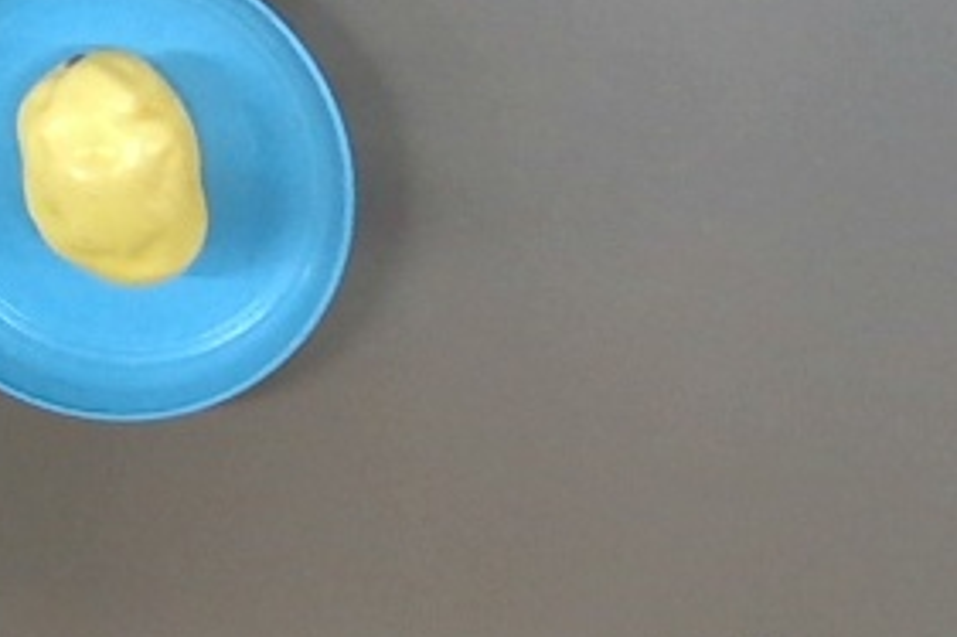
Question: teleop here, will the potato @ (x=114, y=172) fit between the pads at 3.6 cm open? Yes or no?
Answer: No.

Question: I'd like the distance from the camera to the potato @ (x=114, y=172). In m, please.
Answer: Approx. 0.479 m.

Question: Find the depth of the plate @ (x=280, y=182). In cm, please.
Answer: Approx. 52.2 cm.

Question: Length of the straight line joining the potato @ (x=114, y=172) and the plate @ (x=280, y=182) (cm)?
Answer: Approx. 7.1 cm.

